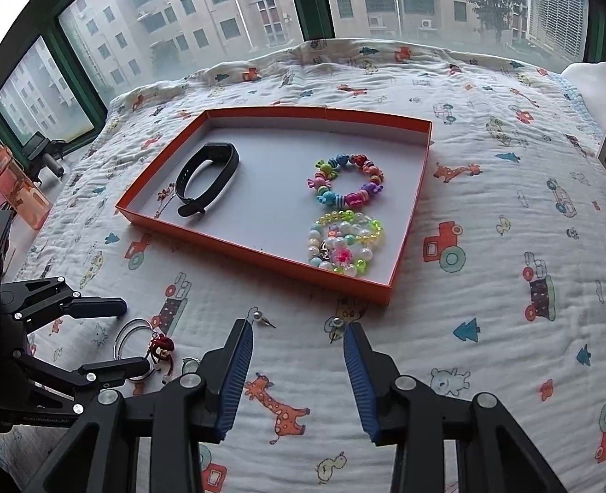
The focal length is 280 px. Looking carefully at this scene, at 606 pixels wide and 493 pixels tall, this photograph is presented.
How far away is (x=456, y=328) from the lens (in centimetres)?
15.9

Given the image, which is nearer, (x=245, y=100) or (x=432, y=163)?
(x=432, y=163)

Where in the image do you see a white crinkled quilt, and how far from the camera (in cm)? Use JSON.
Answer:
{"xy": [503, 301], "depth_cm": 15.9}

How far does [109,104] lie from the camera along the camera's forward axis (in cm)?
56.8

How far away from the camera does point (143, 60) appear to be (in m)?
0.476

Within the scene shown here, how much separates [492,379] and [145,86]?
0.747m

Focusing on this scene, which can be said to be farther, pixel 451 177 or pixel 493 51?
pixel 493 51

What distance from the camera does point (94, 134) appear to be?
61.7 centimetres

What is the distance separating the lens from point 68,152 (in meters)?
0.654

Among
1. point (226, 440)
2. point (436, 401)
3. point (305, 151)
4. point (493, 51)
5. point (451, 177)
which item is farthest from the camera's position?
point (493, 51)

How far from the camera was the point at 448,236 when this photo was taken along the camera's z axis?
7.87 inches

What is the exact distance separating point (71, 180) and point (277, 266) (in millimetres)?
542

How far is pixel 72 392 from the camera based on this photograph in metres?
0.119

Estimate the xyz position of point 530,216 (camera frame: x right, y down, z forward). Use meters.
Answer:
(0.202, -0.028, 0.191)

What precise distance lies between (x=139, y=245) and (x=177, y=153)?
5.54 inches

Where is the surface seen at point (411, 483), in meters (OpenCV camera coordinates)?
(0.024, 0.051, 0.042)

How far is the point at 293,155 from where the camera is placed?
0.961 feet

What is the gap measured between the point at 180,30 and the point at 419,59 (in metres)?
0.475
